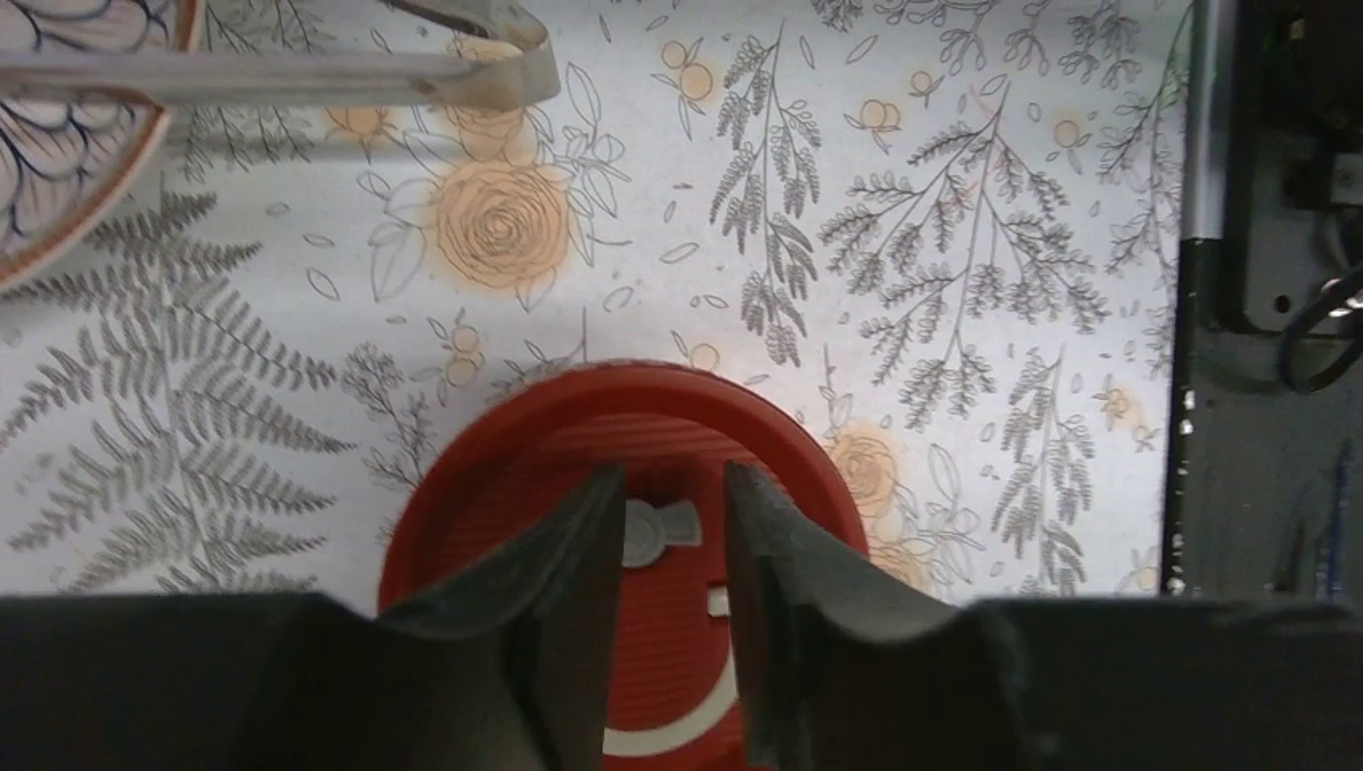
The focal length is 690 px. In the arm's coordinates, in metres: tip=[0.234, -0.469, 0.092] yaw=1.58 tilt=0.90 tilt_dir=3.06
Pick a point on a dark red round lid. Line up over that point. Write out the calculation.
Dark red round lid: pixel (659, 418)
Going straight down, the gripper lands at: (665, 470)
Error right in the image ≈ -0.001 m
Error up in the image ≈ 0.013 m
Image right, in the arm's axes = (cos(yaw), sin(yaw)) = (cos(1.58), sin(1.58)) = (-0.009, 1.000)
Image up, in the arm's axes = (-sin(yaw), cos(yaw)) = (-1.000, -0.009)
Move = error right * image right + error up * image up = -0.001 * (-0.009, 1.000) + 0.013 * (-1.000, -0.009) = (-0.013, -0.001) m
New position = tip + move = (0.234, -0.469) + (-0.013, -0.001) = (0.221, -0.470) m
Distance to move = sqrt((-0.013)^2 + (-0.001)^2) = 0.013 m
Lined up already (within 0.02 m)? 0.013 < 0.02, so yes
